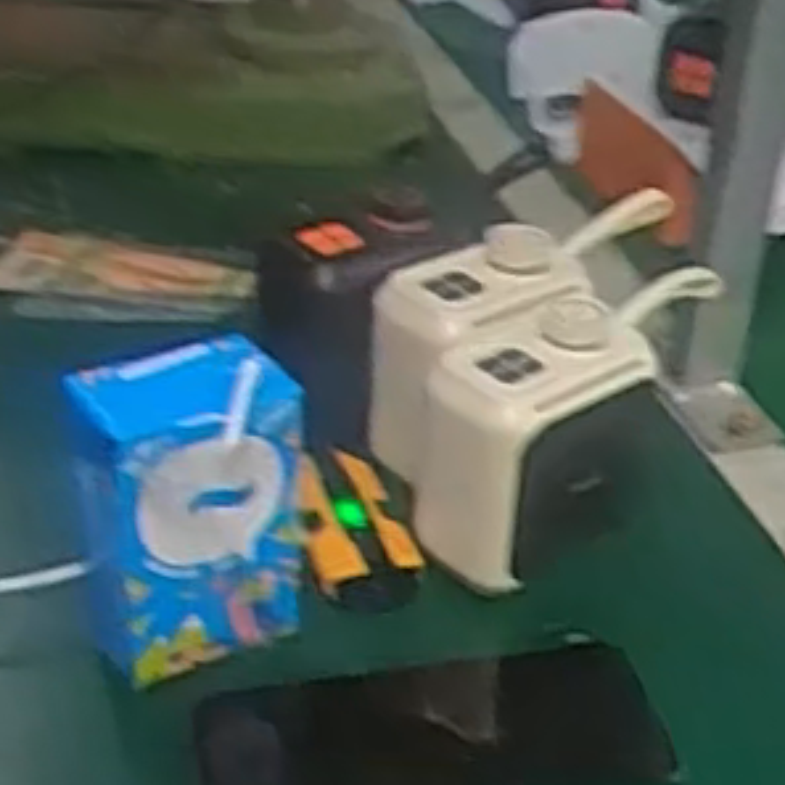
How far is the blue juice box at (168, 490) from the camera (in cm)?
52.4
